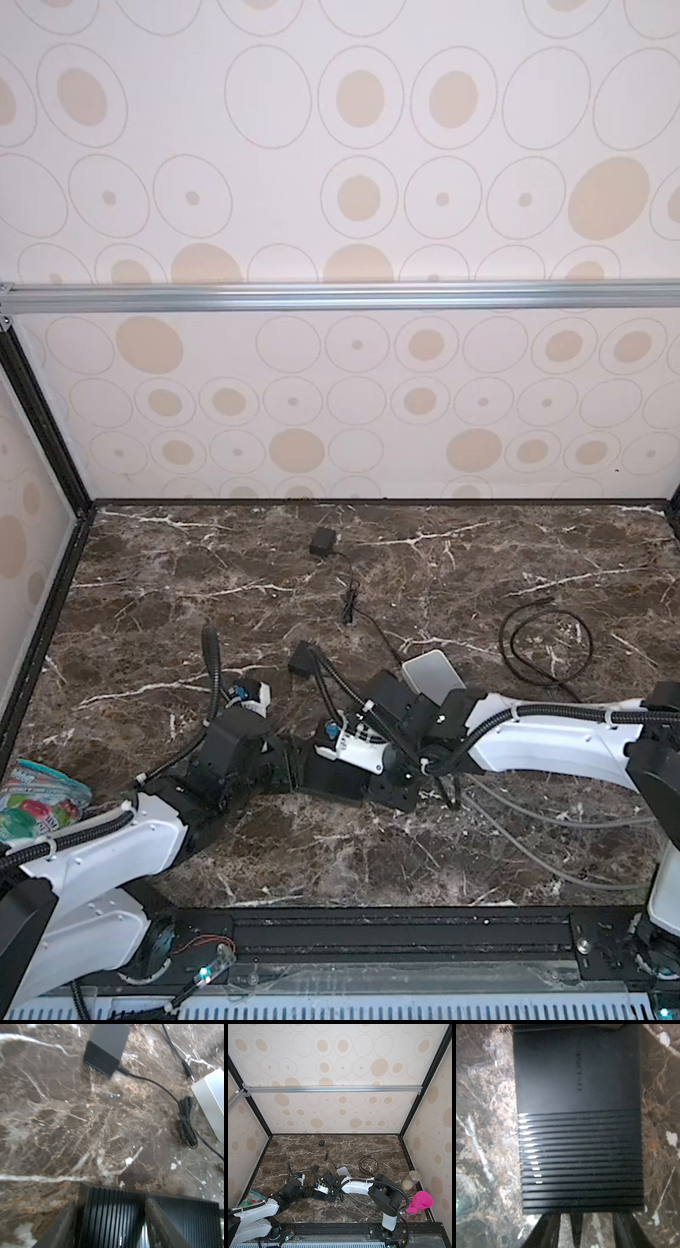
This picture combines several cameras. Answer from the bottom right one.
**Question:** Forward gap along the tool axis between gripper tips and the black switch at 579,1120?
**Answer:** 0.6 centimeters forward.

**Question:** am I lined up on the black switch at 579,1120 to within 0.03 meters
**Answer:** no

